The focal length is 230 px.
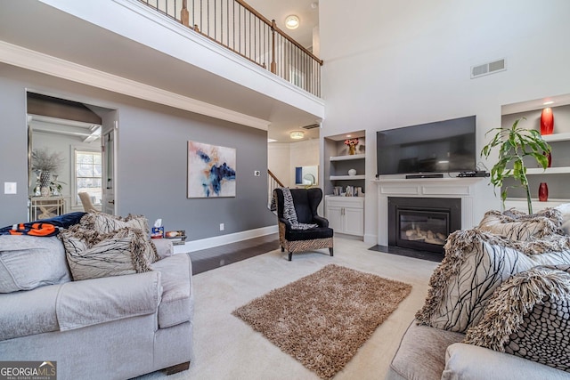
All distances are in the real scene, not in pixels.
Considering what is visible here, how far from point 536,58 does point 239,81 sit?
3.94 m

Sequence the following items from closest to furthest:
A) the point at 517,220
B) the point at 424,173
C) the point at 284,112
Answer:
the point at 517,220 → the point at 424,173 → the point at 284,112

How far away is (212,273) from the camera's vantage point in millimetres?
2898

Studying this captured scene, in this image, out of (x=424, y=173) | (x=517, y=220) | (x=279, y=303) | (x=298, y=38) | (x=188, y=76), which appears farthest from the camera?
(x=298, y=38)

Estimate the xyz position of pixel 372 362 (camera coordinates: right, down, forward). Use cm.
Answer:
(55, 109, 144)

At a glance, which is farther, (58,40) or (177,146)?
(177,146)

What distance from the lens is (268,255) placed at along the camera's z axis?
3.62m

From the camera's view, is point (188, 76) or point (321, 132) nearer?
point (188, 76)

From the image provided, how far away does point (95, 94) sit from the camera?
304 cm

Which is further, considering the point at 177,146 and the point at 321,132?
the point at 321,132

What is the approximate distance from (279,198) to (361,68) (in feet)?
10.1

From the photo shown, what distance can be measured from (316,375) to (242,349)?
52 cm

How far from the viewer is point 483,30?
10.9 feet

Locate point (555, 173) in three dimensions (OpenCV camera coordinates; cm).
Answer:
(361, -21, 305)

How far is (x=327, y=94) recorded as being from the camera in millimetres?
4941

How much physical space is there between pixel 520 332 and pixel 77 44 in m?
3.82

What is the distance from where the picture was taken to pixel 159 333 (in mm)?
1286

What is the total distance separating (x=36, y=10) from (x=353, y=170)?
4.74 metres

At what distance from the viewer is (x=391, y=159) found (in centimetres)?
398

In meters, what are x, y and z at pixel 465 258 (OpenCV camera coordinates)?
(0.73, 0.28, 0.92)

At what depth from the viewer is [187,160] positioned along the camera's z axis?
392 centimetres

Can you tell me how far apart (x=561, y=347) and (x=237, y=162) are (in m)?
4.57

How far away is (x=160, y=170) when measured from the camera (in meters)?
3.62
